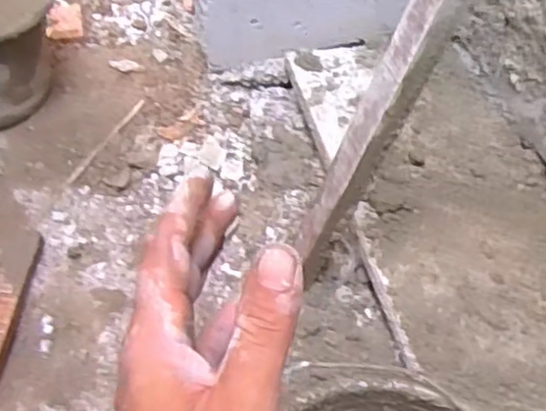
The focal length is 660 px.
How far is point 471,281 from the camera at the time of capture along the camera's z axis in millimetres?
885

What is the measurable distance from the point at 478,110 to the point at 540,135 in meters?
0.108

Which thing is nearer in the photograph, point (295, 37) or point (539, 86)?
point (539, 86)

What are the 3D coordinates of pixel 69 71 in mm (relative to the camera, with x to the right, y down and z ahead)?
(-341, -224, 1107)

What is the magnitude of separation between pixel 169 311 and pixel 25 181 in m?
0.827

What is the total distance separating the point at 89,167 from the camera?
1029 mm

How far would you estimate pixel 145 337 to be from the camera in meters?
0.254

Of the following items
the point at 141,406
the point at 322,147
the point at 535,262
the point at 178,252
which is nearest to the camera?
the point at 141,406

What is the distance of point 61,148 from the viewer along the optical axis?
103.7 centimetres

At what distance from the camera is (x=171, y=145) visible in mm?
1051

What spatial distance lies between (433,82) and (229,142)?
344 millimetres

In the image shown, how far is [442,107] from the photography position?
1.048 metres

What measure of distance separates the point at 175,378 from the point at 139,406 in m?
0.016

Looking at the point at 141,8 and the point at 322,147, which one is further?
the point at 141,8

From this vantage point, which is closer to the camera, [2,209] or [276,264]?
[276,264]

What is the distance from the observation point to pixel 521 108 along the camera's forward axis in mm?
1014

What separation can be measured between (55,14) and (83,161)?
0.322m

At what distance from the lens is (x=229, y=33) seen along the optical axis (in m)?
1.024

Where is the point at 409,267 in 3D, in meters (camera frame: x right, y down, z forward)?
(0.181, 0.082, 0.886)

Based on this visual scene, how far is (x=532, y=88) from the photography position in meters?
0.970

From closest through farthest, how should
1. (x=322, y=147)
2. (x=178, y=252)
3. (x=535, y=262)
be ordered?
1. (x=178, y=252)
2. (x=535, y=262)
3. (x=322, y=147)

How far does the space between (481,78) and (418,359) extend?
1.663 feet

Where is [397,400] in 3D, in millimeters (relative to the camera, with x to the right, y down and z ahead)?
(121, 189, 649)
